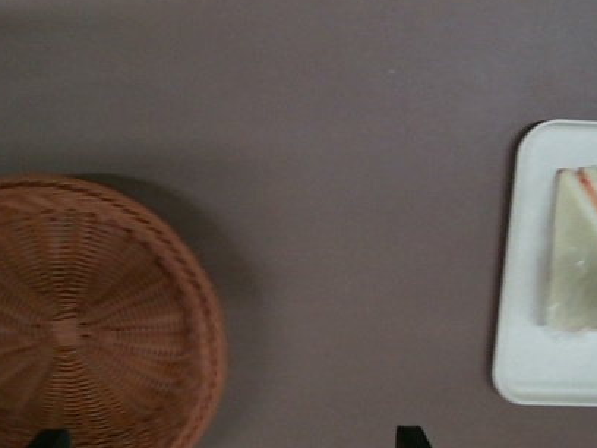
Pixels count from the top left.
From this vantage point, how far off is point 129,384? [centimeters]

Approximately 52.5 cm.

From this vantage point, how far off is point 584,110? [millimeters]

Approximately 482 mm.

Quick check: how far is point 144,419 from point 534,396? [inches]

Approximately 14.3 in.

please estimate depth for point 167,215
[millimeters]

Approximately 507 mm.

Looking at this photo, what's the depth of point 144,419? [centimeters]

Approximately 52.6 cm.

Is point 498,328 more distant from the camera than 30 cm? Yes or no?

Yes.

